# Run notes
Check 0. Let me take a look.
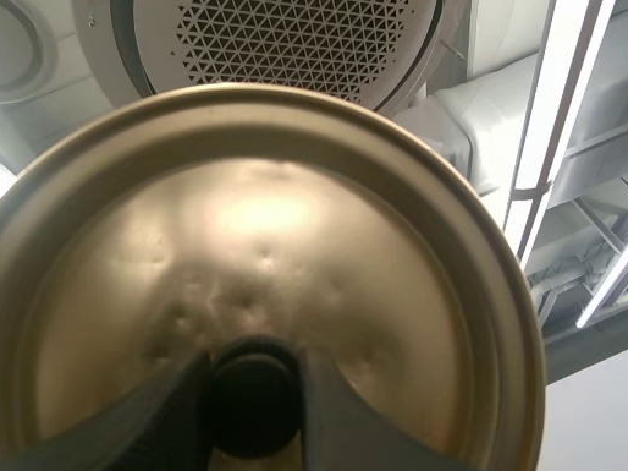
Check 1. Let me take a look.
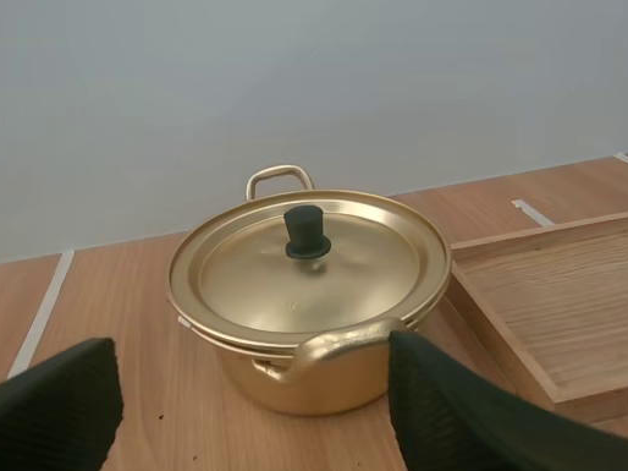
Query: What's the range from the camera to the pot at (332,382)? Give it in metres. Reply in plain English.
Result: 0.25 m, roughly.
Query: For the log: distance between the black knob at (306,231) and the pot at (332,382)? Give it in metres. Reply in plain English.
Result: The distance is about 0.09 m.
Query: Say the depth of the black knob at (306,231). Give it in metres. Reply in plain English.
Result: It's roughly 0.28 m from the lens.
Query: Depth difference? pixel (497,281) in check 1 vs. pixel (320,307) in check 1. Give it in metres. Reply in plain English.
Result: Something like 0.11 m.
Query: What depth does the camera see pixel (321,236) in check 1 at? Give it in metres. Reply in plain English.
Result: Depth: 0.29 m.
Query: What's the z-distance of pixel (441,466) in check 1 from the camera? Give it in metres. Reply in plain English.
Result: Roughly 0.08 m.
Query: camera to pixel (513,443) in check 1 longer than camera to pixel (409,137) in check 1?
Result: No
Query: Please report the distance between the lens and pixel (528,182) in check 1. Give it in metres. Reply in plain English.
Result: 0.52 m.
